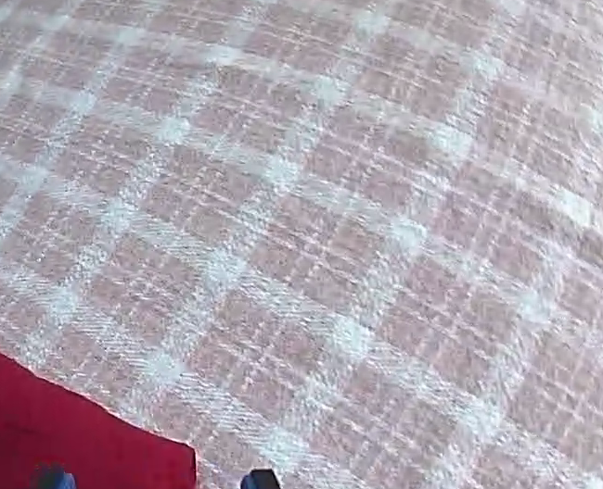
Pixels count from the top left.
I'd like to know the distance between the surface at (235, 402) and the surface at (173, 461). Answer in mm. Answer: approximately 33 mm
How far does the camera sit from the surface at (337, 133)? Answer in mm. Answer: approximately 223 mm
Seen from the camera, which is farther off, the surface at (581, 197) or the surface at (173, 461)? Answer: the surface at (581, 197)
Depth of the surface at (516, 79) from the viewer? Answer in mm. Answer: approximately 223 mm
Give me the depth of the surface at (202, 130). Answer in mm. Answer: approximately 232 mm
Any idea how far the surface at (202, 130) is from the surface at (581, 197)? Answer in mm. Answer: approximately 153 mm
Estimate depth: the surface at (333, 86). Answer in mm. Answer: approximately 231 mm
